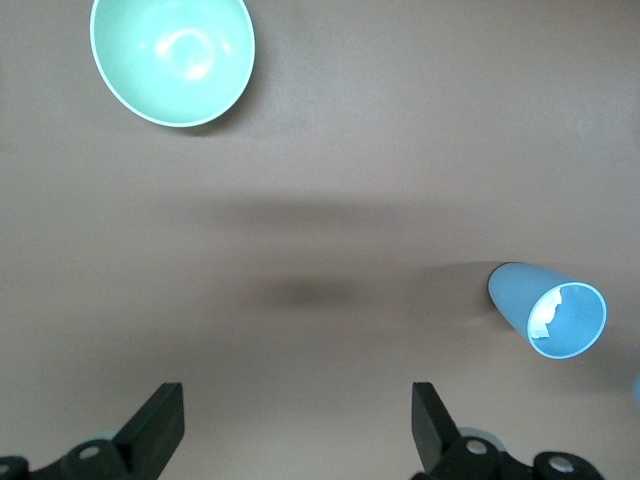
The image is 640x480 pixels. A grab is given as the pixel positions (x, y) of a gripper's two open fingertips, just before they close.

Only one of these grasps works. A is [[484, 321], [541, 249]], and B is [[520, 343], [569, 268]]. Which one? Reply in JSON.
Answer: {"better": "B", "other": "slips"}

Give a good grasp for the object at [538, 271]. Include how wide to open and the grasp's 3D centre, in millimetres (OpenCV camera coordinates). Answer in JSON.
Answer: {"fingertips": [[521, 344], [576, 273]], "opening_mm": 90, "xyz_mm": [230, 66, 393]}

